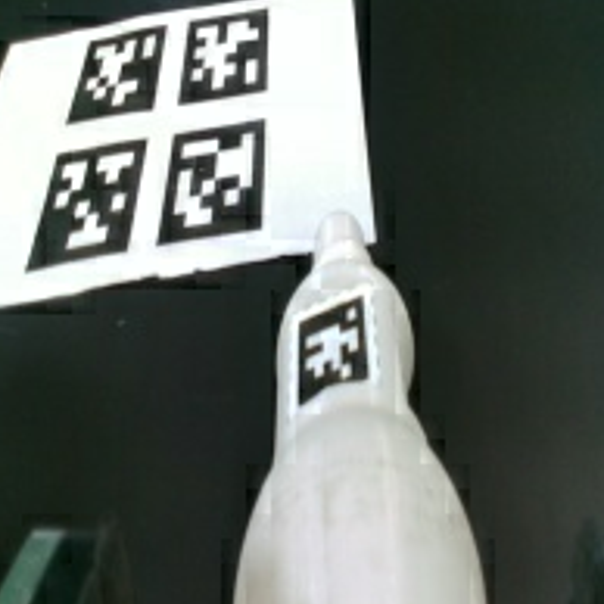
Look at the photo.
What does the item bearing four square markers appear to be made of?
It appears to be made of paper or a similar thin sheet material.
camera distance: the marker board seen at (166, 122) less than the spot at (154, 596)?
no
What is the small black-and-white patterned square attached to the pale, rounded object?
It is a fiducial marker, a printed tag that a camera can recognise.
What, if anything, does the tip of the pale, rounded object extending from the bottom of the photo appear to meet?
The tip appears to meet or overlap the lower right corner of the white sheet.
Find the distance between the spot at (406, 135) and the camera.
23.8 centimeters
